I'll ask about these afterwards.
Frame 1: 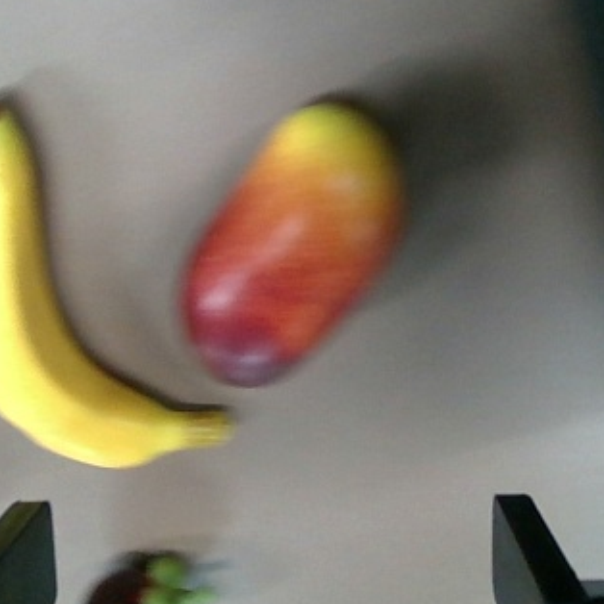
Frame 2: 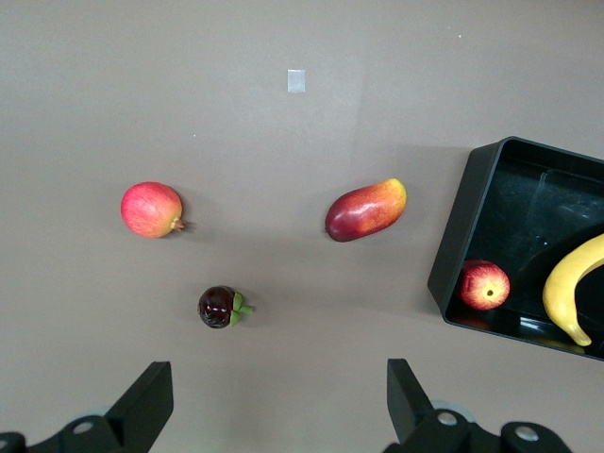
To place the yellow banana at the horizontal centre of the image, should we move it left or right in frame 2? Left.
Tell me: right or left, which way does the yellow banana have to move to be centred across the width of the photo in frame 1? Right.
